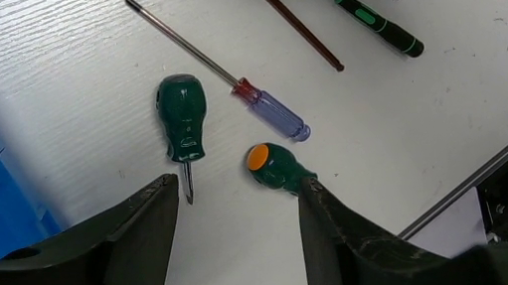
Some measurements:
<question>After turning the printed photo 180 degrees, which side of the green screwdriver at (182, 107) is the green-handled screwdriver at (390, 32) on, right or left?</question>
<answer>Left</answer>
<question>Is it wrong to say that the green screwdriver at (182, 107) sits right of the green-handled screwdriver at (390, 32) from the camera's point of view?</question>
<answer>Yes</answer>
<question>After applying np.flipud to the image, which would appear higher, the green-handled screwdriver at (390, 32) or the green screwdriver at (182, 107)?</question>
<answer>The green screwdriver</answer>
